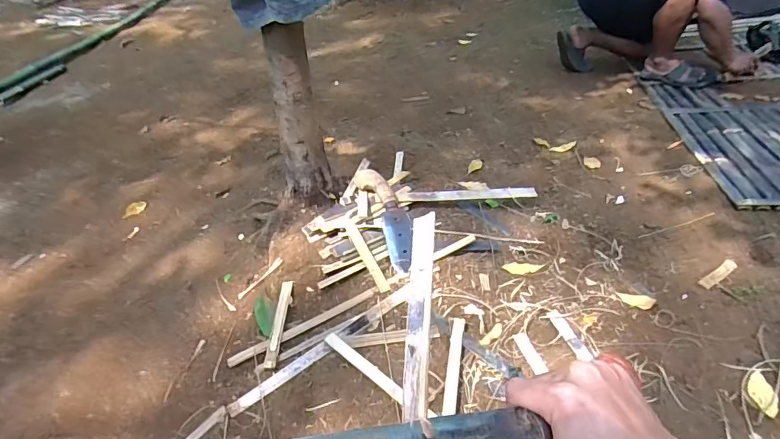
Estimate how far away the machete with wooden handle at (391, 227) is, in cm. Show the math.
Edges: (360, 170), (408, 271)
Actual size ≈ 29.9 cm
Apparent size = √((408 - 360)² + (271 - 170)²) = 112 px
Focal length ≈ 470 px
Depth = focal length × actual size / apparent size = 470 × 29.9 / 112 = 125.5 cm
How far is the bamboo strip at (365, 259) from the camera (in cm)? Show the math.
Edges: (346, 221), (386, 291)
Actual size ≈ 20.1 cm
Apparent size = √((386 - 346)² + (291 - 221)²) = 81 px
Depth = focal length × actual size / apparent size = 470 × 20.1 / 81 = 116.6 cm
